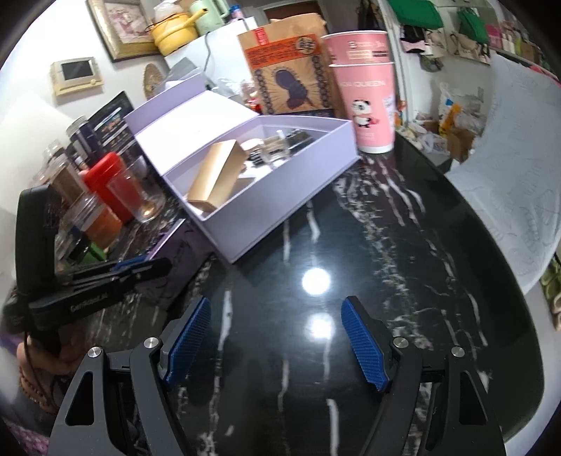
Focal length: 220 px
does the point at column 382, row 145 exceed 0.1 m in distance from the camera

yes

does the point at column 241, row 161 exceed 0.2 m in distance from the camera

yes

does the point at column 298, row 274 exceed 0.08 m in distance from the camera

yes

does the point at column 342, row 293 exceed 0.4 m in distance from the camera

no

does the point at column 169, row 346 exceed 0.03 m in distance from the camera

yes

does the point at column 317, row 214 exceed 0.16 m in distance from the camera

yes

